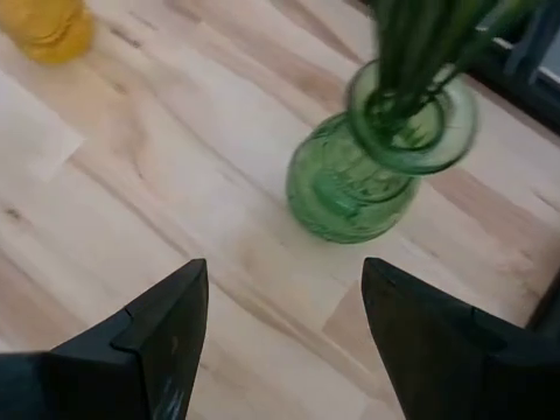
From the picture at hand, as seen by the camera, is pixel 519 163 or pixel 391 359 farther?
pixel 519 163

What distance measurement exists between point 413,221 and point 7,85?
0.319 meters

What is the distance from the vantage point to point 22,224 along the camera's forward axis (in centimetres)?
24.9

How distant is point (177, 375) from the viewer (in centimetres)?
7.4

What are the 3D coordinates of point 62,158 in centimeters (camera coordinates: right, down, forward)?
(-15.9, -3.8, 26.2)

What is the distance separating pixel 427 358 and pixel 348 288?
0.610ft

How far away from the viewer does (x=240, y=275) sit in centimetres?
25.4

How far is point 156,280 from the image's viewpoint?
0.816ft

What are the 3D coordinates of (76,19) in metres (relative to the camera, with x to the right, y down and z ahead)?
(-0.148, -0.138, 0.260)

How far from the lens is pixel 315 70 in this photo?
0.293m

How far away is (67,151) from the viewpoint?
0.263m

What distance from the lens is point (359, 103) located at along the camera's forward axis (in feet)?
0.458

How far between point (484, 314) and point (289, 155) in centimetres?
21.3

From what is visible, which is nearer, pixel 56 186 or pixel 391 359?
pixel 391 359

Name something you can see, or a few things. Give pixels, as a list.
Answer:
- green vase (369,163)

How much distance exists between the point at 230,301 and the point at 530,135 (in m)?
0.253

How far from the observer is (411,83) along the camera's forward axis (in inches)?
4.80
